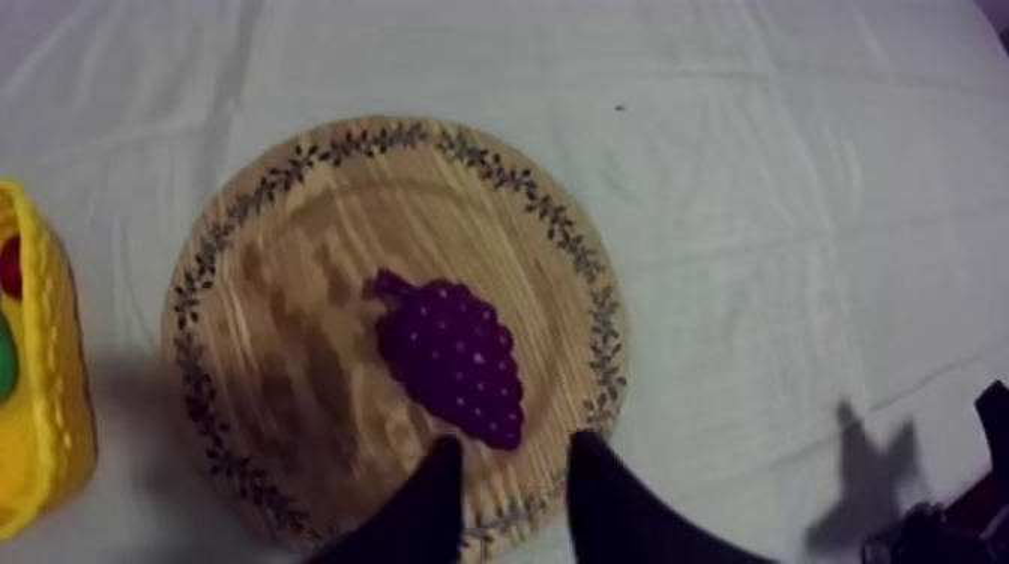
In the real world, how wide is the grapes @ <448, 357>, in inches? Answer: 3.3
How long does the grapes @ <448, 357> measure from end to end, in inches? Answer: 5.3
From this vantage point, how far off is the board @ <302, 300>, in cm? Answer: 39.2
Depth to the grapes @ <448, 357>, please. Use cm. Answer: 37.3
